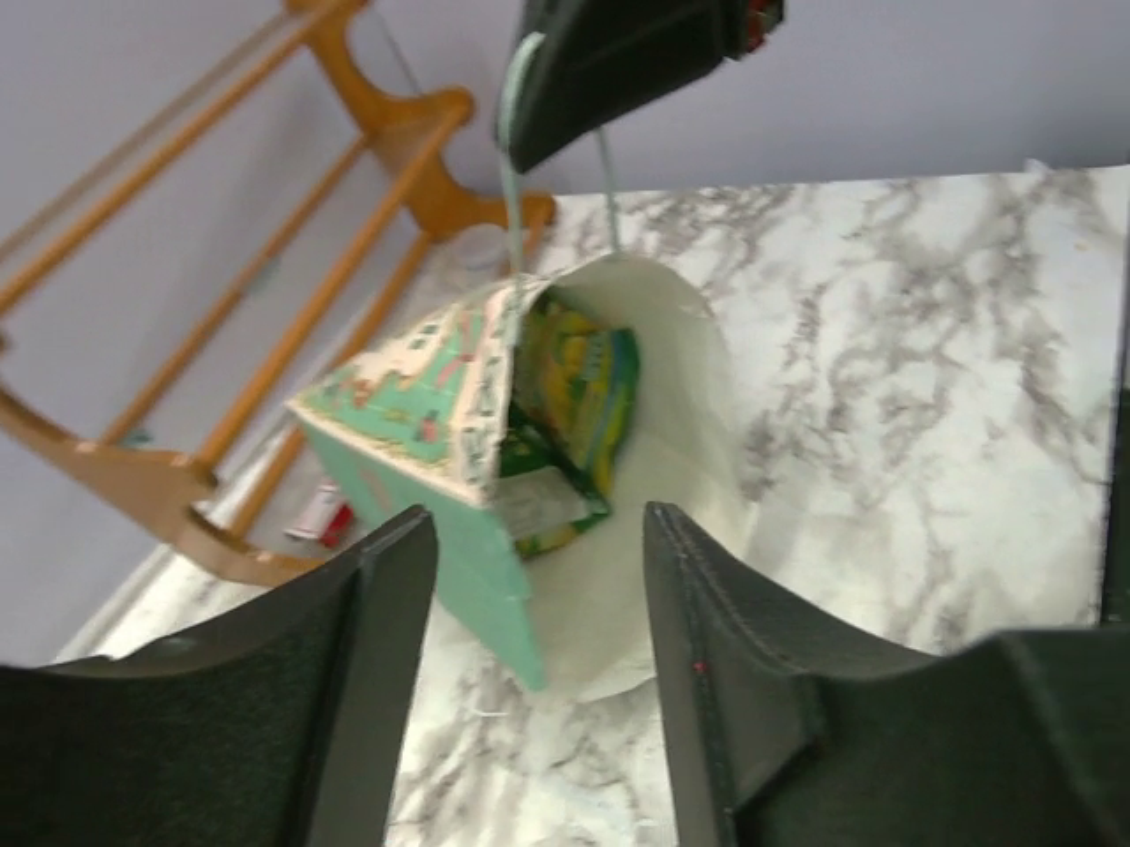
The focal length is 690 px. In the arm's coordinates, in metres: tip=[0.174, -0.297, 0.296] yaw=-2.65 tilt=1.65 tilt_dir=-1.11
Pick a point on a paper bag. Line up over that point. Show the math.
Paper bag: at (406, 424)
Spot straight below the gripper: below the image
Gap right in the image ≈ -0.110 m
Gap up in the image ≈ 0.153 m
Image right, in the arm's axes = (cos(yaw), sin(yaw)) = (cos(-2.65), sin(-2.65)) = (-0.882, -0.472)
Image up, in the arm's axes = (-sin(yaw), cos(yaw)) = (0.472, -0.882)
Move = gap right · image right + gap up · image up = -0.110 · (-0.882, -0.472) + 0.153 · (0.472, -0.882) = (0.169, -0.083) m
Goal = tip + move = (0.174, -0.297) + (0.169, -0.083) = (0.343, -0.380) m
Length of the move = √(0.169² + (-0.083)²) = 0.188 m
Already lined up (within 0.02 m)? 0.188 ≥ 0.02, so no
